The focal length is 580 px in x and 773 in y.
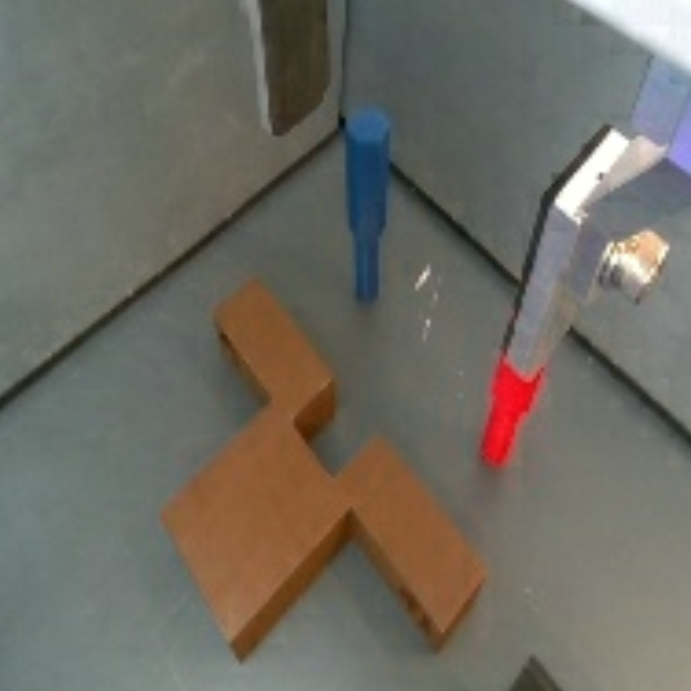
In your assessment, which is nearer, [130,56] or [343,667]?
[343,667]

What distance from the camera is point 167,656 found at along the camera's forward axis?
0.906 ft

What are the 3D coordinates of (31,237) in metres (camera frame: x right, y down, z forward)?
(-0.181, -0.047, 0.334)

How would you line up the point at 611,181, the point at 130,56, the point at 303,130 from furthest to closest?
the point at 303,130, the point at 130,56, the point at 611,181

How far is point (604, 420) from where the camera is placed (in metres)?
0.326

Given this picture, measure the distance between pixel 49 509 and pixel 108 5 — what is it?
0.730ft

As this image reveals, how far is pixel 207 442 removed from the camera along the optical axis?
32.6 centimetres

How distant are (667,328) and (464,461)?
130 millimetres

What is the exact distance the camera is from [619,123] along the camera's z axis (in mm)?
332

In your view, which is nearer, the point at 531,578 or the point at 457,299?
the point at 531,578

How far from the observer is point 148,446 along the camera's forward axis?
0.326m

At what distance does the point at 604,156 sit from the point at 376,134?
7.46 inches

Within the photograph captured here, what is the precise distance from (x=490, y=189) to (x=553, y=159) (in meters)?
0.042

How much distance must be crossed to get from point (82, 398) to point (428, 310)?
211mm

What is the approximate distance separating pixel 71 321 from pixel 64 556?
10.7 centimetres

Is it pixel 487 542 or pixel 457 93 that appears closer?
pixel 487 542

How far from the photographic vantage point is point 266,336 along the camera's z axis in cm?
32.0

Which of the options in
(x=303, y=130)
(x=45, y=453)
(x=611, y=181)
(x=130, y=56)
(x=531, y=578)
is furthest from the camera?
(x=303, y=130)

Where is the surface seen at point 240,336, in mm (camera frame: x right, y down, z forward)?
(-58, -4, 321)

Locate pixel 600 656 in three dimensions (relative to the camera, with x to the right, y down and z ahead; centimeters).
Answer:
(12.2, 11.1, 27.1)

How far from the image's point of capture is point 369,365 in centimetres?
34.7

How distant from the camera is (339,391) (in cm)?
33.9

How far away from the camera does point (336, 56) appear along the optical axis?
431 millimetres
